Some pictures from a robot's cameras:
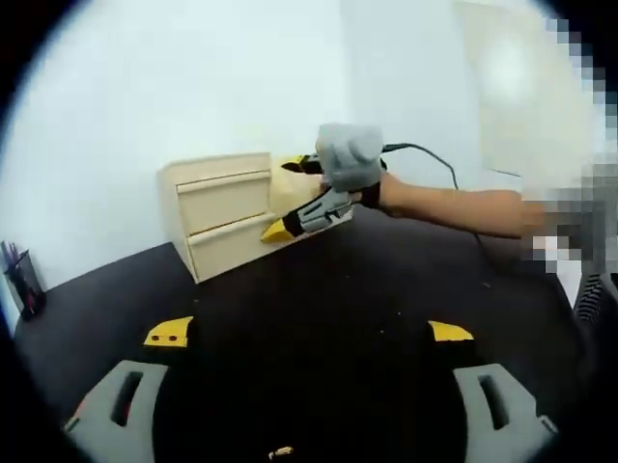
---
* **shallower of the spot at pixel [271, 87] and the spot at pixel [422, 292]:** The spot at pixel [422, 292].
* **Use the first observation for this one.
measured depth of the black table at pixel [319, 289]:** 22 cm.
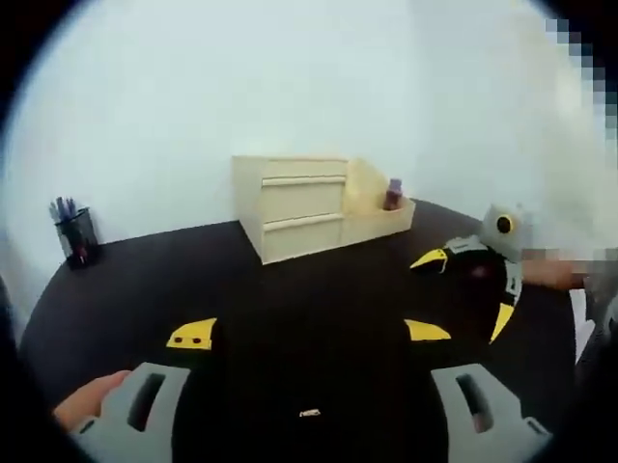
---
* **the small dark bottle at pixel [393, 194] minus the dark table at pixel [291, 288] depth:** 18 cm.
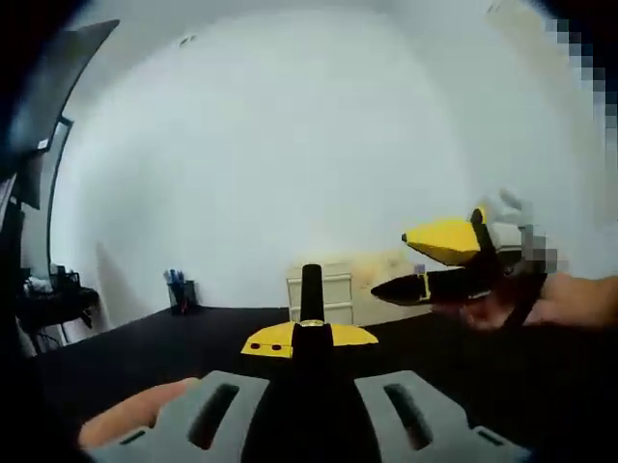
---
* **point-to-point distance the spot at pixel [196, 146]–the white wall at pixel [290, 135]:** 36 cm.
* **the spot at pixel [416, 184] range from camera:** 63 cm.
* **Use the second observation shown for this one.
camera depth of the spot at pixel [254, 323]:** 18 cm.
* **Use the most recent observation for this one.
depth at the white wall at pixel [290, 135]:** 63 cm.
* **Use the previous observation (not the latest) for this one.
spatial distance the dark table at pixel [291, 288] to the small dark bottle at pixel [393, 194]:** 31 cm.
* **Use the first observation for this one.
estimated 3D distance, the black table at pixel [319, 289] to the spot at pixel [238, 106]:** 44 cm.
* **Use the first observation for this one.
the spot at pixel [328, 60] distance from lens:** 56 cm.
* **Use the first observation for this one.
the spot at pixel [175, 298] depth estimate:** 19 cm.
